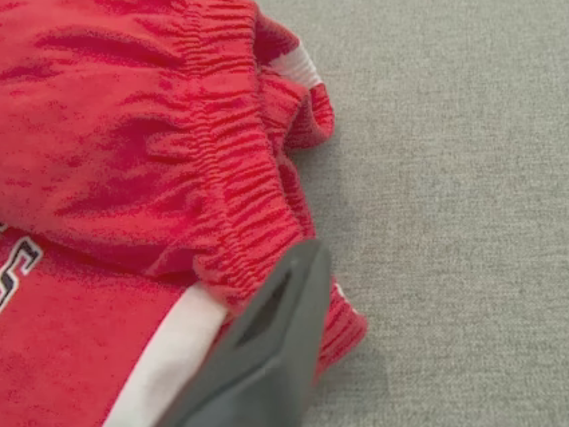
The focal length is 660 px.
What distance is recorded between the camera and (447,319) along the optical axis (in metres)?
0.191

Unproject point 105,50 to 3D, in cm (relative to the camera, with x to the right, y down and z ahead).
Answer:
(-4.6, -4.3, 18.7)

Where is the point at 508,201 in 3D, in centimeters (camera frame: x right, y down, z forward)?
(7.6, -0.4, 21.6)

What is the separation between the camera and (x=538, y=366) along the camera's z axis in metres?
0.173

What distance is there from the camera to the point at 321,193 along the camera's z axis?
24.0 centimetres

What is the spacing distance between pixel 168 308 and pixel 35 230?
39 millimetres

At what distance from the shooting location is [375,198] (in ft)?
0.759

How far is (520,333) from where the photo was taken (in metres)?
0.181

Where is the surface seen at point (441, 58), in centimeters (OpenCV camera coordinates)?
(7.0, -7.0, 28.8)

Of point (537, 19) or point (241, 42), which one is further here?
point (537, 19)

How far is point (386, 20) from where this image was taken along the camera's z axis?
325 millimetres

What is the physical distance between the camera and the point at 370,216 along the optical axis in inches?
8.91

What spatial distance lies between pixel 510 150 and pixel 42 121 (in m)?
0.152

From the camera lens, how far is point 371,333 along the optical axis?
19.4 centimetres

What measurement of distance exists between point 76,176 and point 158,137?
2.2 cm

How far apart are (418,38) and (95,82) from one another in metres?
0.173

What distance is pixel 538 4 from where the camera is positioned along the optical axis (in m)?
0.313

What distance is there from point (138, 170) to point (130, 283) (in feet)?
0.098

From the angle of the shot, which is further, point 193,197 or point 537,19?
point 537,19

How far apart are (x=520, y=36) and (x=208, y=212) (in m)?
0.192
